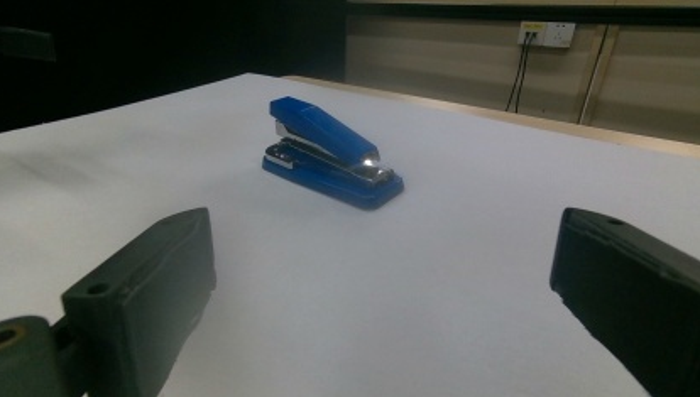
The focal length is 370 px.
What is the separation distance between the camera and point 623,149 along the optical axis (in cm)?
35.2

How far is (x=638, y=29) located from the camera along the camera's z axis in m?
1.145

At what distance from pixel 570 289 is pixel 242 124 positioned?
42.6 cm

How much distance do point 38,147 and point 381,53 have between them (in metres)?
1.466

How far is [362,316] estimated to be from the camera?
192 millimetres

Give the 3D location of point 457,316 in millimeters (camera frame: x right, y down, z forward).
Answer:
(55, 61, 189)

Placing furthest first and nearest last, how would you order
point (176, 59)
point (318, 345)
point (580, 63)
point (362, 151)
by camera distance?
point (580, 63) → point (176, 59) → point (362, 151) → point (318, 345)

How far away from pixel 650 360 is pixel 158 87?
0.962 meters

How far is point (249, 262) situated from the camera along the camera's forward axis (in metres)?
0.231

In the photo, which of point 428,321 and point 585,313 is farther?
point 428,321

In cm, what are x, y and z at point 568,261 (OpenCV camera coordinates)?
(4.7, 1.3, 7.9)

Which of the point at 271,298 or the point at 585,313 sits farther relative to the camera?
the point at 271,298

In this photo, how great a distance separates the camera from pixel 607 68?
1228 millimetres

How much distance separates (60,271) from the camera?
0.230 m

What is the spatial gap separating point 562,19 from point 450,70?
0.475 meters

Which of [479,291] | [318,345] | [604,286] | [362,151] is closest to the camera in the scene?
[604,286]

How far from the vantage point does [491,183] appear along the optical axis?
305mm

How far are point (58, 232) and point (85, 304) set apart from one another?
274 mm

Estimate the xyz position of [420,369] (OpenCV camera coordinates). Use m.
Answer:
(0.032, 0.077, 0.165)

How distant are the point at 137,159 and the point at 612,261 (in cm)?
40.8

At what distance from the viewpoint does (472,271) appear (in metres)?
0.218

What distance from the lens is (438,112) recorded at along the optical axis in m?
0.464

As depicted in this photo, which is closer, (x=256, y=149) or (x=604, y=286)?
(x=604, y=286)
